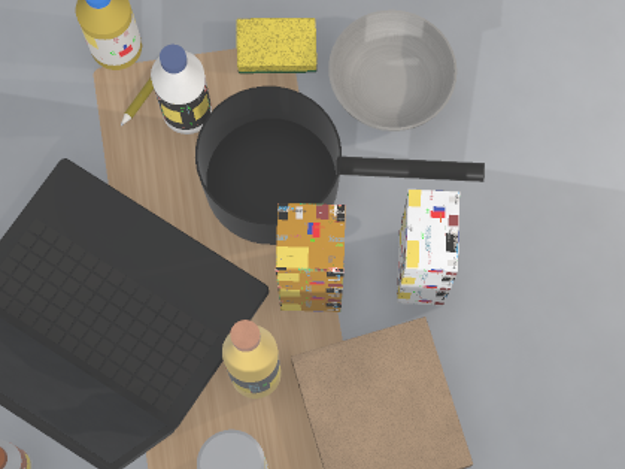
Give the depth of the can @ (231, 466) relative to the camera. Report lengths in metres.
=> 1.41 m
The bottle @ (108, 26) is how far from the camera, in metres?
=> 1.55 m
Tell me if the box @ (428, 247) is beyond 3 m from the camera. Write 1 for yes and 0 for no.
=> 0
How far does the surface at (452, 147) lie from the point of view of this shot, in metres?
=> 1.63 m
